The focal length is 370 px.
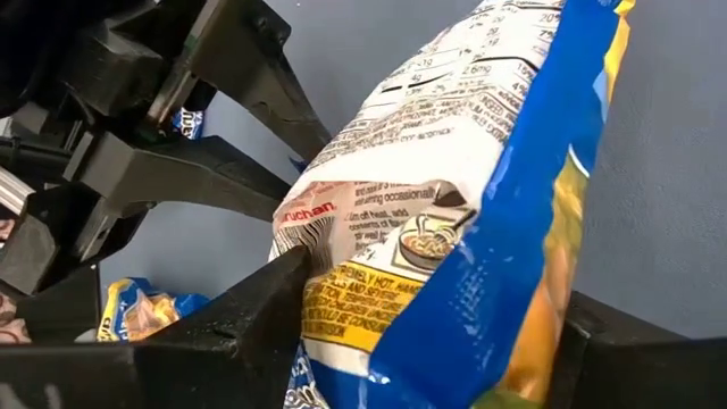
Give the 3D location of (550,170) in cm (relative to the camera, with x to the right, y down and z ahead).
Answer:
(4.0, -0.7, 7.7)

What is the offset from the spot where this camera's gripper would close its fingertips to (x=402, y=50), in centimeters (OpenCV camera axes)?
(0.7, -8.2, 4.6)

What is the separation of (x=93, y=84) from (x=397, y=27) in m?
0.115

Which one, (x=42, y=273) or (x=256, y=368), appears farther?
(x=42, y=273)

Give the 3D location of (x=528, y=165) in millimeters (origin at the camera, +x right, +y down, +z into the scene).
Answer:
(35, -8, 77)

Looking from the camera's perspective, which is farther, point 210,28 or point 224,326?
point 210,28

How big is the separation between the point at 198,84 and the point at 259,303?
0.341 ft

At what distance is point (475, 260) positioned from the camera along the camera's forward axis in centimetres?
7.1

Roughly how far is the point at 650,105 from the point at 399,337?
0.090 m

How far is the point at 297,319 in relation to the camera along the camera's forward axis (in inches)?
3.56

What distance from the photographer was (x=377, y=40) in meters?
0.165

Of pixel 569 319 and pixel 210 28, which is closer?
pixel 569 319

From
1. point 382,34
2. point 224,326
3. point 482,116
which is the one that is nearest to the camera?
point 224,326

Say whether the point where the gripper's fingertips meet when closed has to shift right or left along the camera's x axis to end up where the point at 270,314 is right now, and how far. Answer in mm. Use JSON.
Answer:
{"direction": "left", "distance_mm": 28}

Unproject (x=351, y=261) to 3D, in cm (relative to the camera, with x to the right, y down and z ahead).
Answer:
(-0.2, 1.4, 8.6)

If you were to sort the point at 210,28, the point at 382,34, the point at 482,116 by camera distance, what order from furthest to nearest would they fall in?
the point at 382,34
the point at 210,28
the point at 482,116

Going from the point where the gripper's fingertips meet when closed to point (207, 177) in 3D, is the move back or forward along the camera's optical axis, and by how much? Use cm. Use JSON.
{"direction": "forward", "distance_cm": 3.0}

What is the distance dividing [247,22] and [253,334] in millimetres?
106

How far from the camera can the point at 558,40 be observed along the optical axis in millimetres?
86

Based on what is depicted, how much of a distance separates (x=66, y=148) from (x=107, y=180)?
1.8 centimetres

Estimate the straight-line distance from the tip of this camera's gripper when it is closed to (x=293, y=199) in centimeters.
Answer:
3.6

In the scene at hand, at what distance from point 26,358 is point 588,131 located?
3.94 inches

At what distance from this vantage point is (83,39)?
0.113m

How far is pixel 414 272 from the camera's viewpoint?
0.250 ft

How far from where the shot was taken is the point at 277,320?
7.7cm

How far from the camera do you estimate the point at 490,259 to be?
0.071 meters

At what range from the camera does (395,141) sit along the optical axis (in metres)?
0.093
